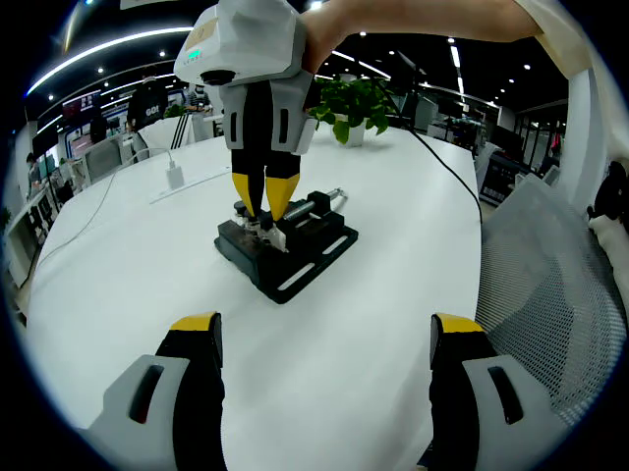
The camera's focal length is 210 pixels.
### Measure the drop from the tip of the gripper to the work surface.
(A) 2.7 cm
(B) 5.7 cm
(B) 5.7 cm

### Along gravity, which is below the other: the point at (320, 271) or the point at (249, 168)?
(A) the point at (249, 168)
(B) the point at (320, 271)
(B) the point at (320, 271)

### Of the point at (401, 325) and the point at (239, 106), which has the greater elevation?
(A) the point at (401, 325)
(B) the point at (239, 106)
(B) the point at (239, 106)

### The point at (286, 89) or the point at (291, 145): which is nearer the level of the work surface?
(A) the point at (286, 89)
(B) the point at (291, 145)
(B) the point at (291, 145)

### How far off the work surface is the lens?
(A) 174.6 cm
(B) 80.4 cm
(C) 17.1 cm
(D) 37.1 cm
(C) 17.1 cm

